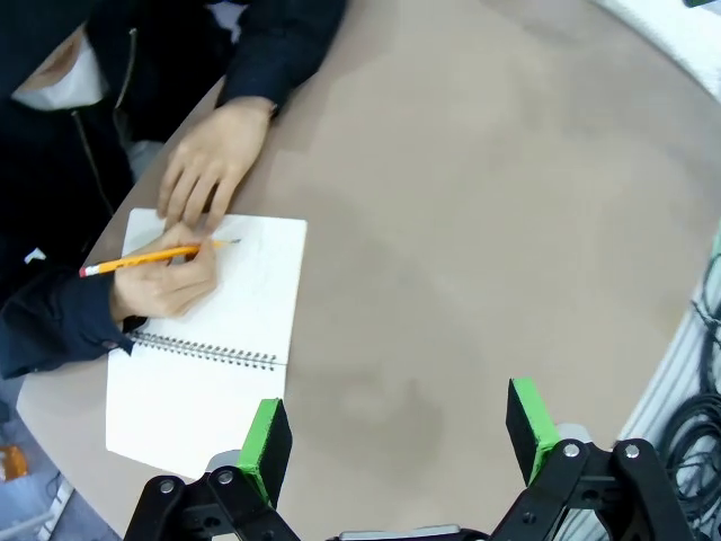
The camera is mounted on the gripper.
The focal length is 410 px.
Please report the distance between the lens and the orange pencil near [152, 259].
[1] 318 mm [2] 198 mm [3] 511 mm [4] 123 mm

[1]

Check whether the distance from the camera to the open spiral-bound notebook near [252, 304] is below 200 mm.
[1] Yes [2] No

[2]

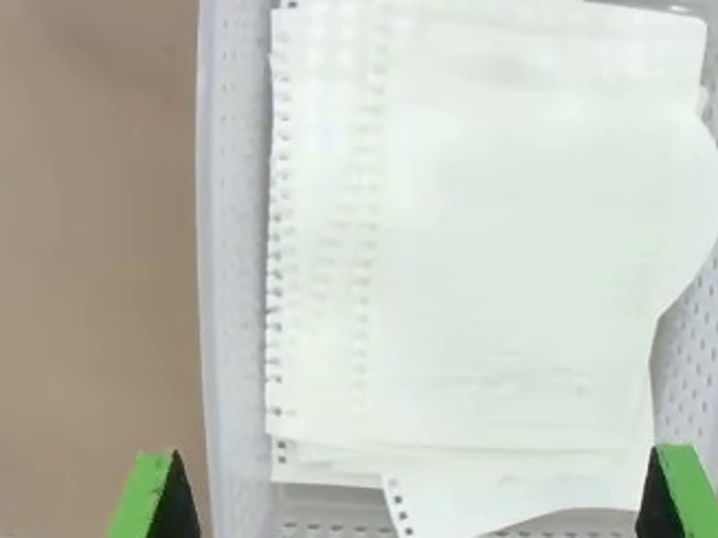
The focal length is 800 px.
Please report the distance between the lens and the basket near [236, 176].
[1] 212 mm [2] 316 mm [3] 142 mm [4] 473 mm

[2]

Check whether the distance from the camera to the paper near [488, 238] is below 200 mm.
[1] Yes [2] No

[2]

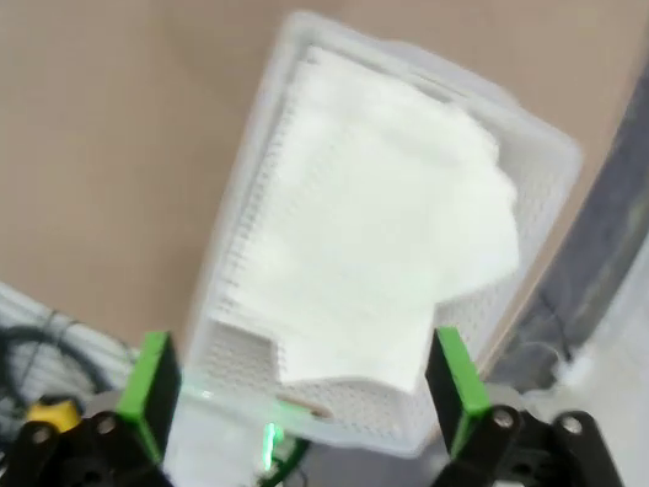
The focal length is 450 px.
Please report the distance between the lens and the paper near [379, 213].
[1] 169 mm [2] 347 mm

[2]

Check whether the distance from the camera to the surface at [577, 81] is below 700 mm.
[1] Yes [2] No

[1]

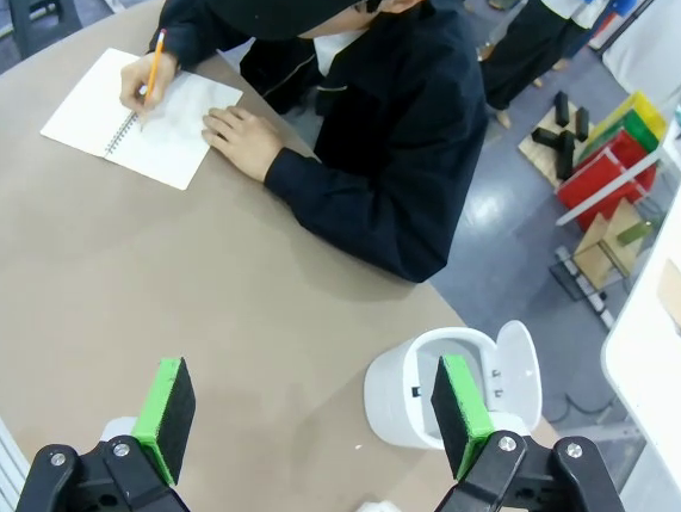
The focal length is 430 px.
Please report the distance between the lens and the small white bin near [392, 395].
[1] 249 mm [2] 455 mm

[2]

Check whether the distance from the camera to the surface at [384, 418] is below 270 mm.
[1] No [2] Yes

[1]

